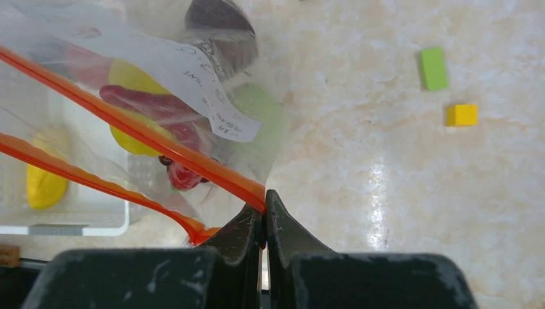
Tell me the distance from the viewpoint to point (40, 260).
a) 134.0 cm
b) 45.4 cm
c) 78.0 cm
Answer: b) 45.4 cm
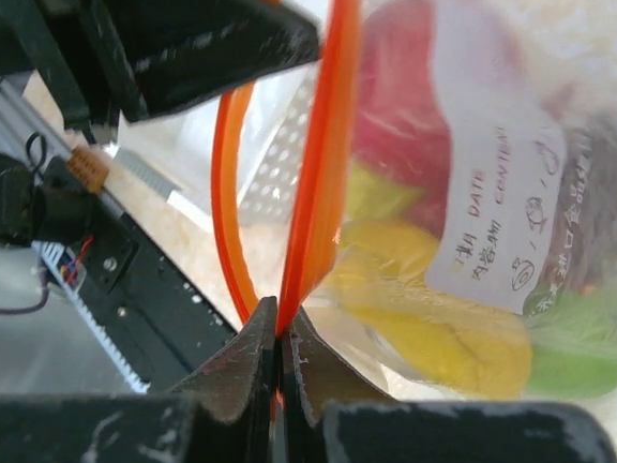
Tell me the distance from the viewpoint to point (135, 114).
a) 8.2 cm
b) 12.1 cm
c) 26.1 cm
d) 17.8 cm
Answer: d) 17.8 cm
